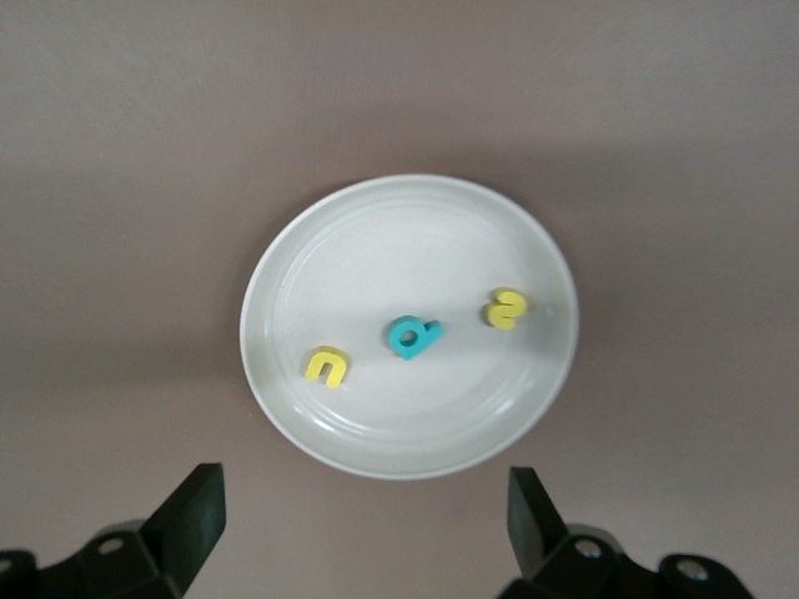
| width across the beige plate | 199 millimeters |
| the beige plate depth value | 281 millimeters |
